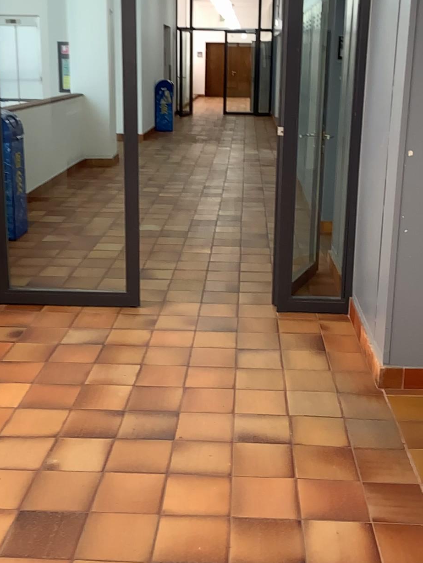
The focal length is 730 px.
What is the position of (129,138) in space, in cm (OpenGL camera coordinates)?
(-49, 85, -429)

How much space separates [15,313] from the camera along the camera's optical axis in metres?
4.53

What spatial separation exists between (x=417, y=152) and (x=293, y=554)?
190 cm

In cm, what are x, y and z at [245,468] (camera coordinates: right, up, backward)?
(14, -73, -294)

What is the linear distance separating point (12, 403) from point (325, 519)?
1.56 metres

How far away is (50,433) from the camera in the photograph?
317cm

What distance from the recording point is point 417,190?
11.2ft

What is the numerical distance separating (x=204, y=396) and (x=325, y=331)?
1116 millimetres

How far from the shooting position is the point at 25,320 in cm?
443

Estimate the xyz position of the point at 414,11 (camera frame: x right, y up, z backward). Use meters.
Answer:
(0.94, 1.25, -3.28)

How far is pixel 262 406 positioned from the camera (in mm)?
3446

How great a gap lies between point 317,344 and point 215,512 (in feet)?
5.53

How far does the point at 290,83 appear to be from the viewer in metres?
4.40

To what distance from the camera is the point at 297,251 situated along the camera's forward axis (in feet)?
15.9

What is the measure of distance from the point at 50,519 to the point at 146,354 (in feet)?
4.80

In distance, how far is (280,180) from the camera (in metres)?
4.55

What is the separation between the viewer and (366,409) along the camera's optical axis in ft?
11.2
